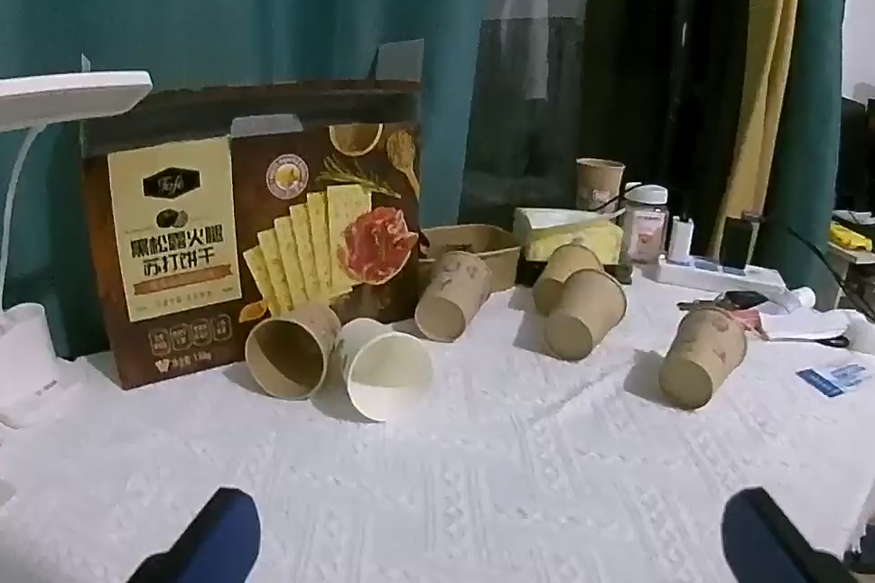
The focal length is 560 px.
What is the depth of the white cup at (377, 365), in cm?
43.9
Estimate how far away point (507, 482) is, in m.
0.382
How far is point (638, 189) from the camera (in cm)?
78.8
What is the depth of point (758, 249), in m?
1.196
